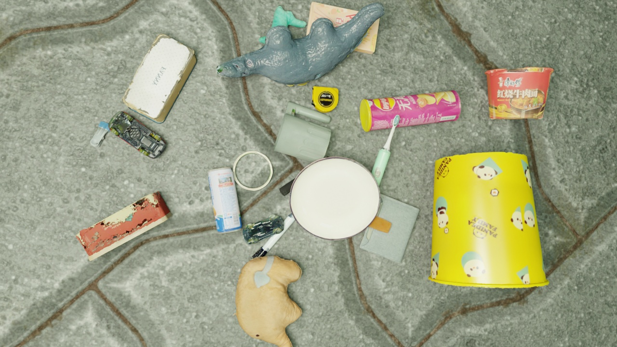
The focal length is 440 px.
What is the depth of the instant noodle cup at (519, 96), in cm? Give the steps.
Edges: (485, 72), (553, 72)
Real size across the view ≈ 15.1 cm
Apparent size = 553 - 485 = 68 px
Distance from the camera = focal length * real size / apparent size = 440 * 15.1 / 68 = 97.7 cm
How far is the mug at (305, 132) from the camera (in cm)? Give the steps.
Edges: (280, 126), (329, 143)
Real size across the view ≈ 11.1 cm
Apparent size = sqrt((329 - 280)^2 + (143 - 126)^2) = 52 px
Distance from the camera = focal length * real size / apparent size = 440 * 11.1 / 52 = 93.9 cm
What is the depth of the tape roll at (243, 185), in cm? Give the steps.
Edges: (232, 170), (273, 170)
Real size across the view ≈ 8.9 cm
Apparent size = 273 - 232 = 41 px
Distance from the camera = focal length * real size / apparent size = 440 * 8.9 / 41 = 95.5 cm
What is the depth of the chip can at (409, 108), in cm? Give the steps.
Edges: (360, 115), (460, 106)
Real size across the view ≈ 22.3 cm
Apparent size = sqrt((460 - 360)^2 + (115 - 106)^2) = 100 px
Distance from the camera = focal length * real size / apparent size = 440 * 22.3 / 100 = 98.1 cm
